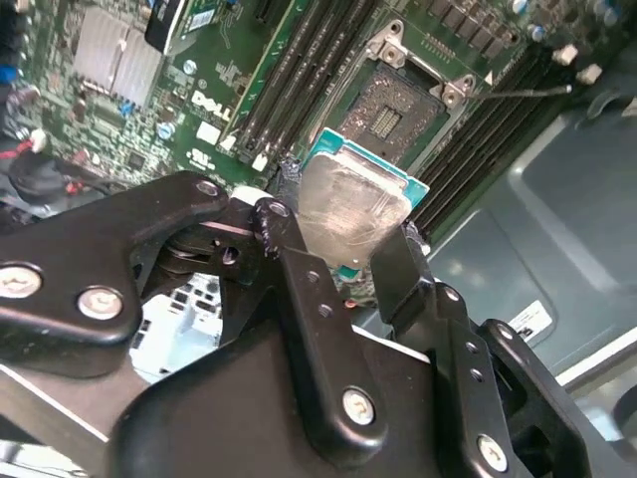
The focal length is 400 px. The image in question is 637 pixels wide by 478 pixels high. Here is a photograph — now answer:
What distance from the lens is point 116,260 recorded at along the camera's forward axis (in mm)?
69

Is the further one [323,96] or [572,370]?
[323,96]

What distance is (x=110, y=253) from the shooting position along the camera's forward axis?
0.229 ft

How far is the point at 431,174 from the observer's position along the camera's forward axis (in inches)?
10.68

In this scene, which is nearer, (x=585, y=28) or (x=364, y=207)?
(x=364, y=207)

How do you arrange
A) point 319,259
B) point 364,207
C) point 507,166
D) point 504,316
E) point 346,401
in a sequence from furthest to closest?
1. point 507,166
2. point 504,316
3. point 364,207
4. point 319,259
5. point 346,401

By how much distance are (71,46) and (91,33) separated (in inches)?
0.96

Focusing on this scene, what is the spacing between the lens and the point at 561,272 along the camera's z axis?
20.0cm

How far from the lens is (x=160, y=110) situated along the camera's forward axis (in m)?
0.25

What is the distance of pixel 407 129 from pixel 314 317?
0.682 feet

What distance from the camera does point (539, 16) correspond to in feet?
0.72

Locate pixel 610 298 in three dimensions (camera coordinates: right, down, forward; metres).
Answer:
(0.129, 0.027, 0.171)

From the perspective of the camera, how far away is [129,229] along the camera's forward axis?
7.7 centimetres

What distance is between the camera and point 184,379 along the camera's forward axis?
0.06m

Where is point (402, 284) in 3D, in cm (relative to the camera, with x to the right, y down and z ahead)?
(2.8, 1.6, 13.1)

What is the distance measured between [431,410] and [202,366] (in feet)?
0.15

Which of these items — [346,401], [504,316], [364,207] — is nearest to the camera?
[346,401]

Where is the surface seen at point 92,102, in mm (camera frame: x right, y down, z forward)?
(-144, -87, 251)

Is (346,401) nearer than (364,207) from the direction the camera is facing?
Yes

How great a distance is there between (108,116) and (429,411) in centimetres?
26.4

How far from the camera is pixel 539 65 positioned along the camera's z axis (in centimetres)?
23.1

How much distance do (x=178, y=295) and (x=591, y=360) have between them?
0.28 m

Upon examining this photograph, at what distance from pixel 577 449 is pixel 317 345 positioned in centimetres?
6.1
